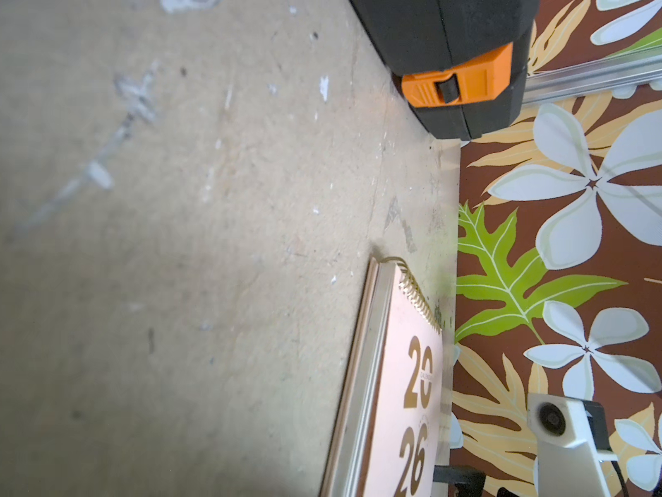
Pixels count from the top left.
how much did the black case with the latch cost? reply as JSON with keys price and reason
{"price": null, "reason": "can't tell the price from a photo"}
What distance separates the spot at pixel (113, 71) from the camera? Measure in cm.
4.5
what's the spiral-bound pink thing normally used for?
It's normally used for keeping track of dates and plans.
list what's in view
A pink spiral-bound 2026 planner, a black case with an orange latch, a white device with a round dark lens-like part, and a floral-patterned backdrop, around a scuffed grey-beige surface.
